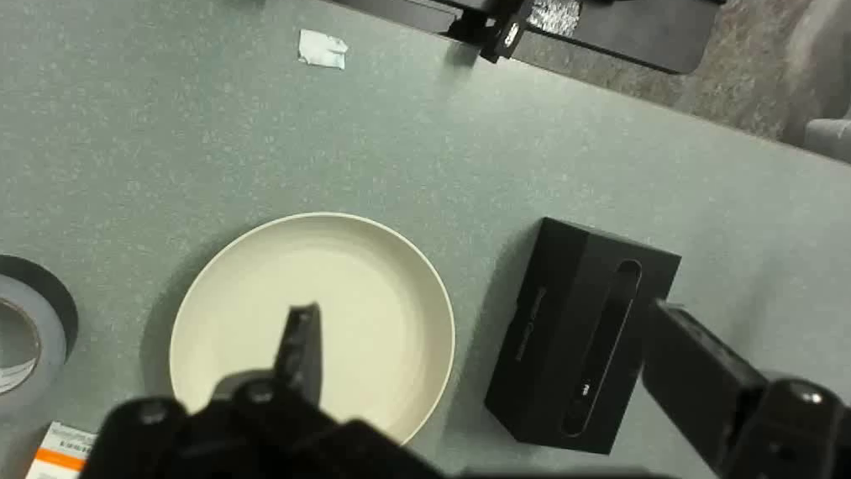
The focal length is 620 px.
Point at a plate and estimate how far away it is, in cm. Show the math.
Position in the image: (331, 260)
Endpoints: (183, 300), (454, 340)
Apparent size = sqrt((454 - 183)**2 + (340 - 300)**2) = 274 px
Actual size ~ 24.2 cm
Distance from the camera = focal length * actual size / apparent size = 620 * 24.2 / 274 = 54.8 cm
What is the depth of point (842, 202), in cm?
67.3
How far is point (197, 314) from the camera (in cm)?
51.8
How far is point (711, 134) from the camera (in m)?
0.615
